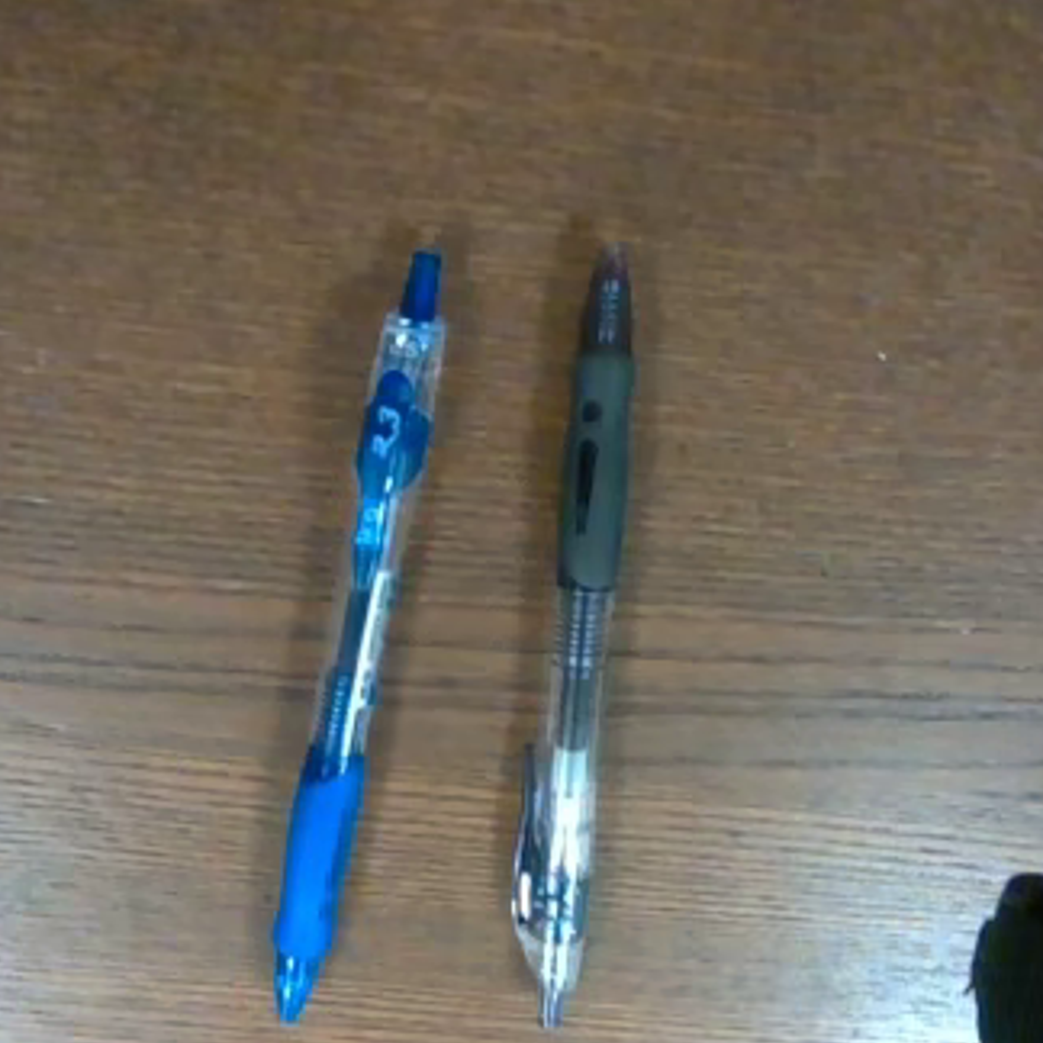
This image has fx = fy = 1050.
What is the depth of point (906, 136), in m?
0.176
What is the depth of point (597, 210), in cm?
17.7
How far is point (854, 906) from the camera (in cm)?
20.6
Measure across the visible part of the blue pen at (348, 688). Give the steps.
Actual span ≈ 14.4 cm
Opposite edges: (288, 1022), (428, 252)
Span in pixels = √((428 - 288)² + (1022 - 252)²) = 783 px
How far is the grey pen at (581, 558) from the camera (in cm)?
19.4
